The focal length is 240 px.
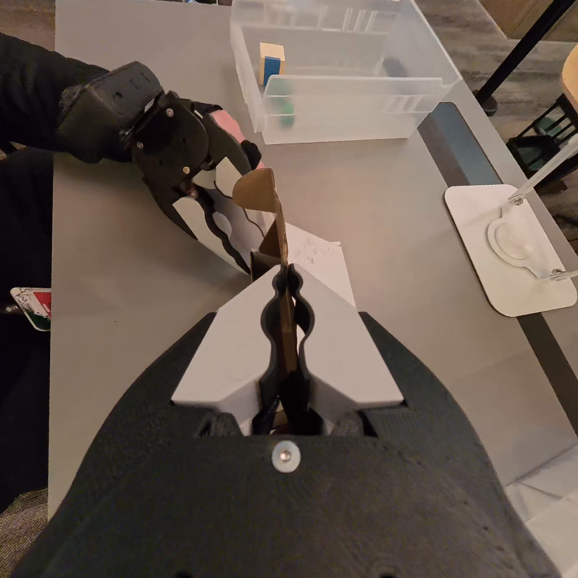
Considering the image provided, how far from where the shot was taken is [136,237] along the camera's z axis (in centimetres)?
29.8

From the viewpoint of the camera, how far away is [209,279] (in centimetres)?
29.5

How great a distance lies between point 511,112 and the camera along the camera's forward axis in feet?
6.094

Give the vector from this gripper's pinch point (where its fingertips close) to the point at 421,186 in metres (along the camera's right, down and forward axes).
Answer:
(0.221, -0.155, 0.252)

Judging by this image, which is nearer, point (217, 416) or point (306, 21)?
point (217, 416)

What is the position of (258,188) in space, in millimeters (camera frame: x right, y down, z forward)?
(-21, -70, 170)

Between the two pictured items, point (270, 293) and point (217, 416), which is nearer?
point (217, 416)

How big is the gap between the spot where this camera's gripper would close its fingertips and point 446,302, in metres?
0.291

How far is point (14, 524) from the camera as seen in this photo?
0.738 meters

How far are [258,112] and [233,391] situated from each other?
370mm

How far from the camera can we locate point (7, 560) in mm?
711

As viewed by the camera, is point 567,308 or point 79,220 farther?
point 567,308

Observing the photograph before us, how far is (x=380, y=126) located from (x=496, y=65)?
9.206 feet

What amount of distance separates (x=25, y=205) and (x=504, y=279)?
0.722 m

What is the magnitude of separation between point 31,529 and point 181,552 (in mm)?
1252

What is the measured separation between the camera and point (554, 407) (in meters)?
0.313

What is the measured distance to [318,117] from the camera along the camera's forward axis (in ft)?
1.149

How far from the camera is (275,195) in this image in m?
0.156

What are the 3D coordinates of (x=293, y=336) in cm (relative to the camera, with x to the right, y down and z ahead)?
(0.3, 2.9, 15.0)

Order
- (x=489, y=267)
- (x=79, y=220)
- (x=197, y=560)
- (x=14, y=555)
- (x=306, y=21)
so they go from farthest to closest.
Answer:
(x=14, y=555) → (x=306, y=21) → (x=489, y=267) → (x=79, y=220) → (x=197, y=560)

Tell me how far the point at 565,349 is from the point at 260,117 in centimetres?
53.8

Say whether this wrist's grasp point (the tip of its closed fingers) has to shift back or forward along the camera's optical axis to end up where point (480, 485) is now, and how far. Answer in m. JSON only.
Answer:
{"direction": "back", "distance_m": 0.103}

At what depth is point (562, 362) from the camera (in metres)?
0.337

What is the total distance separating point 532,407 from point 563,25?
390.7 centimetres

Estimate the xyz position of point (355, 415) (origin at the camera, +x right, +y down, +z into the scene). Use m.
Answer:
(0.016, 0.032, 0.060)

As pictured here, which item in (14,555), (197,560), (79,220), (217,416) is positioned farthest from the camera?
(14,555)

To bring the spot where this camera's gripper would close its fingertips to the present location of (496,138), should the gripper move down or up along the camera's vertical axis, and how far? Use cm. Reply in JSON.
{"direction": "up", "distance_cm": 28.2}
